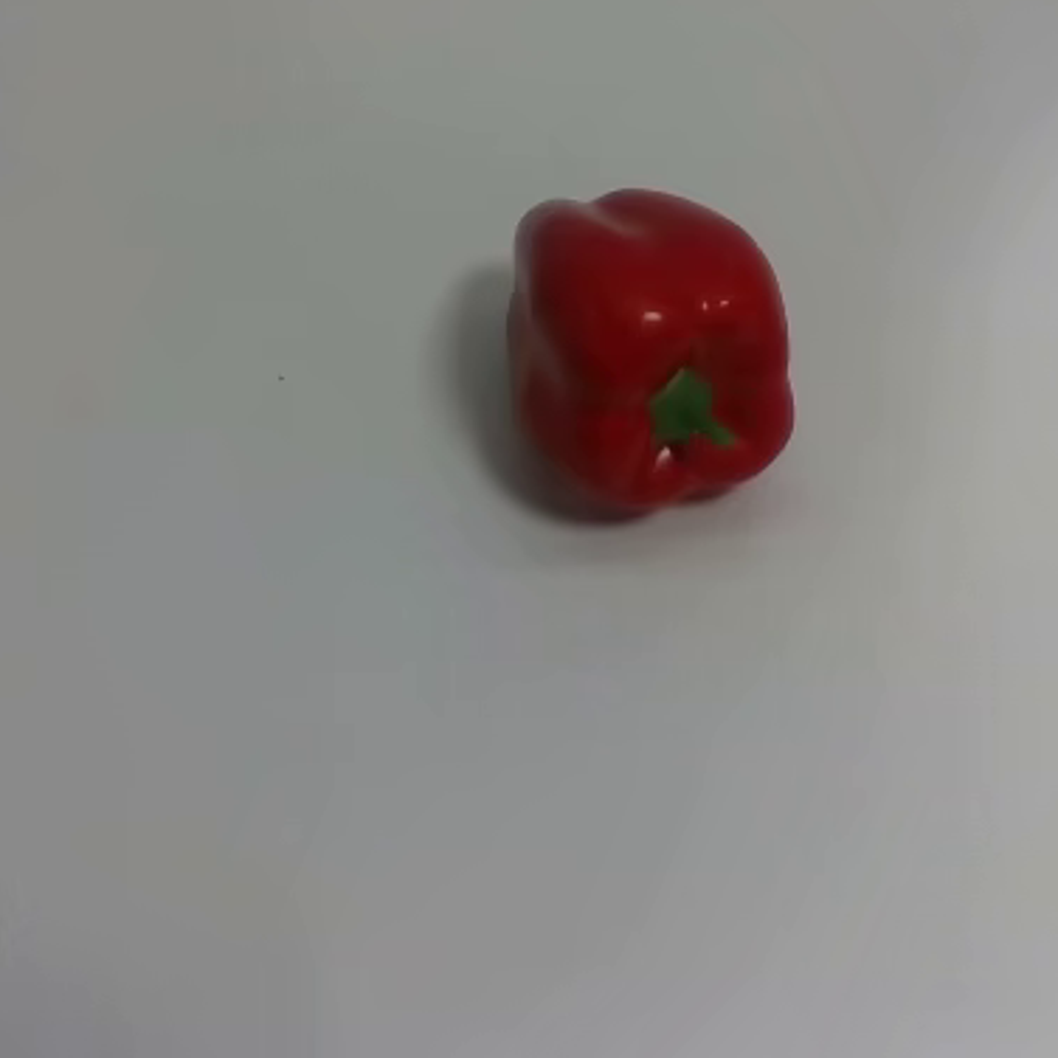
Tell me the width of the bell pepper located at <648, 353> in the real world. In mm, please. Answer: 71mm
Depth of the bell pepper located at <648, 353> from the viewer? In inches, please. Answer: 16.2in
